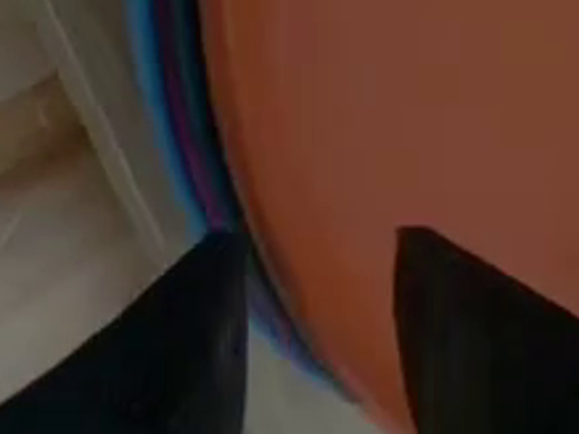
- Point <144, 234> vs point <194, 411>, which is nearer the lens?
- point <194, 411>
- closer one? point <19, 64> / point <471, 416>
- point <471, 416>
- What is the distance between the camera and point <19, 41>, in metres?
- 0.183 m
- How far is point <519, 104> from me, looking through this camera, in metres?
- 0.184 m
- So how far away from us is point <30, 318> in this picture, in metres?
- 0.203 m
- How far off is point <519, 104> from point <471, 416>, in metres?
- 0.115 m
